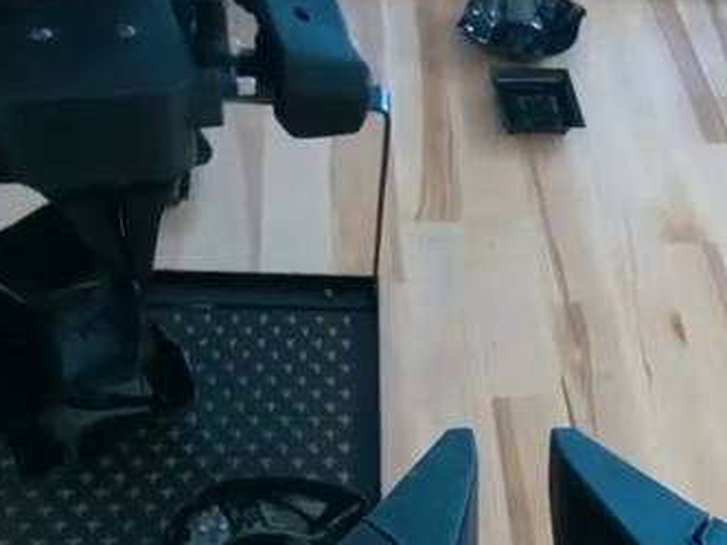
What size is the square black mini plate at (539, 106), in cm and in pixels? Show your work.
Actual span ≈ 5.7 cm
Opposite edges: (500, 100), (577, 100)
Span in pixels = 577 - 500 = 77 px
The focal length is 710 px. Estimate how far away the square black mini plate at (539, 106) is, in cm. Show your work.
Distance = focal length · actual span / span in pixels = 710 · 5.7 / 77 = 52.6 cm
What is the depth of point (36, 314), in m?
0.29
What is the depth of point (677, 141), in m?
0.54
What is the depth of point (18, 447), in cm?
34.4
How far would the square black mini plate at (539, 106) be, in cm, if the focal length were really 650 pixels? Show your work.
Distance = focal length · actual span / span in pixels = 650 · 5.7 / 77 = 48.1 cm
